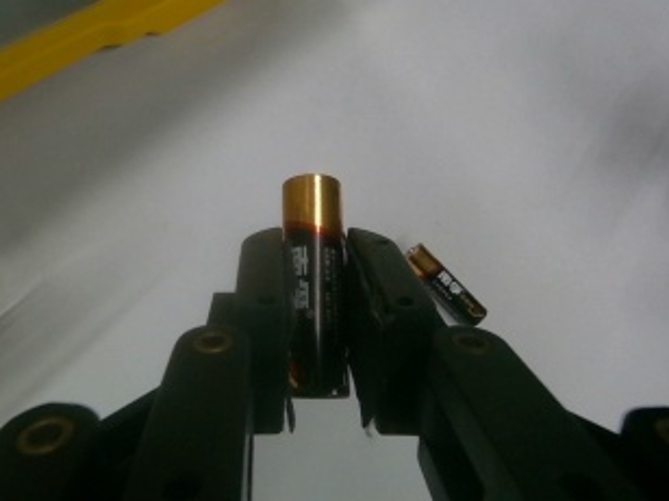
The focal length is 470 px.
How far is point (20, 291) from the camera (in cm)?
19.2
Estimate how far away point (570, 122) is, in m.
0.318
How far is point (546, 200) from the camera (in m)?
0.289
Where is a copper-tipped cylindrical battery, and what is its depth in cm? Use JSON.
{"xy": [311, 211], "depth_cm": 9.0}
